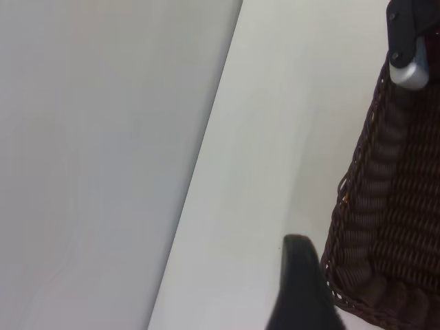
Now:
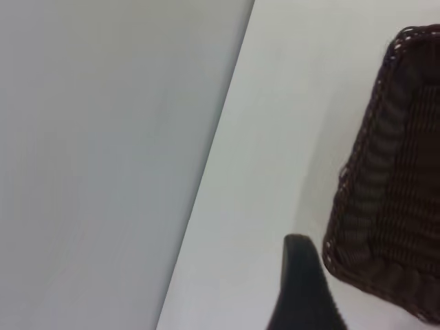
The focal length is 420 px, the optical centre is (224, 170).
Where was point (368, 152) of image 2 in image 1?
[370, 161]
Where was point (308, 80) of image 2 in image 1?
[299, 78]
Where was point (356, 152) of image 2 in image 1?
[357, 160]
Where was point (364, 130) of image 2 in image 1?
[365, 136]
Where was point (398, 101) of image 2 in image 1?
[401, 103]
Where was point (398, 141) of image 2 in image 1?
[400, 147]
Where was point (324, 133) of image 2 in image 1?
[317, 136]
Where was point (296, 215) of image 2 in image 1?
[288, 225]
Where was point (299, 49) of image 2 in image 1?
[289, 43]
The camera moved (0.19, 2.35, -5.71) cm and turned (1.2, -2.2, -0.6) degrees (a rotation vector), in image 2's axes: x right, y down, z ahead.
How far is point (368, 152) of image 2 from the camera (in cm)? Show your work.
Match in image 1: (370, 161)
Lens distortion: small
With the camera's turn undone = (370, 161) rotated by (-1.2, 2.2, 0.6) degrees = (388, 171)
Shift in x = 388 − 368 = 20 px
Pixels from centre = 388 − 224 = 164 px
Depth = (focal length × move right − pixels from centre × move ahead) ÷ shift = (420 × 0.19 − 164 × (-5.71)) ÷ 20 = (79.8 − (-936.44)) ÷ 20 = 1016.24 ÷ 20 = 50.8 cm
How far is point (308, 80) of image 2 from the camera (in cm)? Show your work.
Match in image 1: (299, 78)
Lens distortion: small
With the camera's turn undone = (299, 78) rotated by (-1.2, 2.2, 0.6) degrees = (316, 87)
Shift in x = 316 − 308 = 8 px, too small to triangulate
Depth ≈ 69.8 cm
